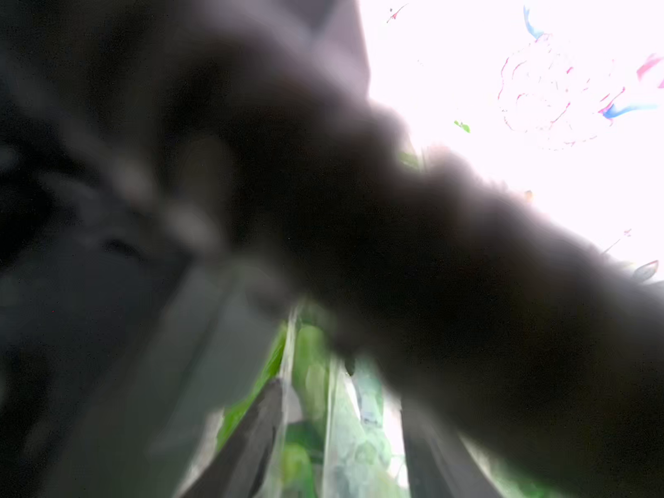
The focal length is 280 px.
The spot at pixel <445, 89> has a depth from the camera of 46.6cm.
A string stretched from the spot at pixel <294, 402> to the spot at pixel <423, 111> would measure 47.7cm.
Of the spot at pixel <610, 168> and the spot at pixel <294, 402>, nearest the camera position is the spot at pixel <294, 402>.
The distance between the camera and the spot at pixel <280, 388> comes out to 9.7cm.
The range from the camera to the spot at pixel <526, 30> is 37.8cm.
